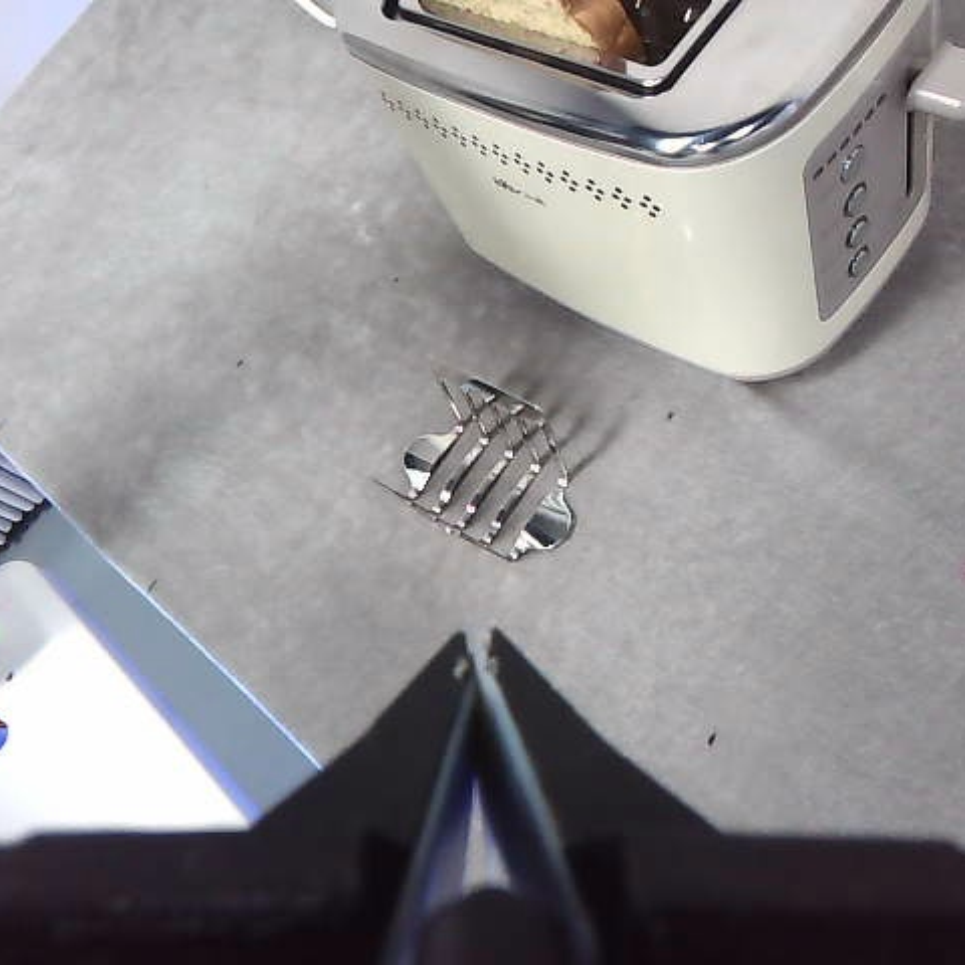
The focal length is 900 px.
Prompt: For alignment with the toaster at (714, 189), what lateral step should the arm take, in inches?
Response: 3.3 in to the right

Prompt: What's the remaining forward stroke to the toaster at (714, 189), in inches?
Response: 9.3 in

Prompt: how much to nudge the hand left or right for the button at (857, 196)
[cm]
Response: 15.1 cm to the right

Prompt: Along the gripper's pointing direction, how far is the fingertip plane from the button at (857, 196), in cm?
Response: 27.5 cm

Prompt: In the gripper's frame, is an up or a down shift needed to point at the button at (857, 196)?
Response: up

